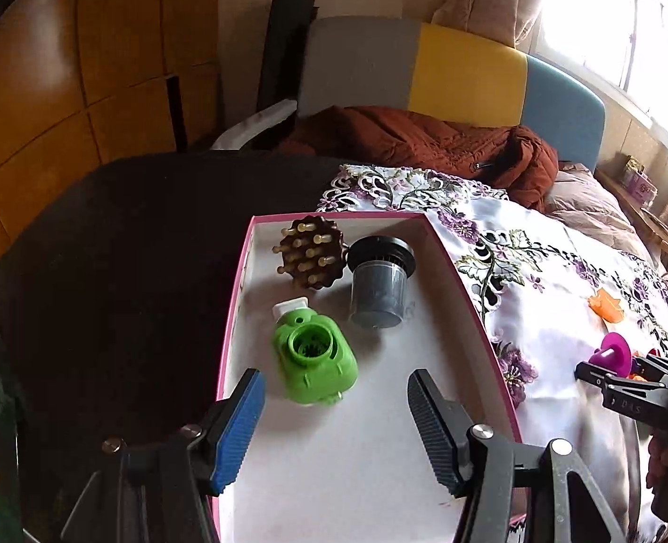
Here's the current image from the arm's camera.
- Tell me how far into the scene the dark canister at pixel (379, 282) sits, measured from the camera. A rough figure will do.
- Somewhere near 21 centimetres.
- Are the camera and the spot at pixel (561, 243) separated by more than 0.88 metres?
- no
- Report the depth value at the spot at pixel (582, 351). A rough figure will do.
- It's about 22 centimetres away.
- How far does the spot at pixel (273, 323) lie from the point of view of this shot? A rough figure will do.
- About 23 centimetres.
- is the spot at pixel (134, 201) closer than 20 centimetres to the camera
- no
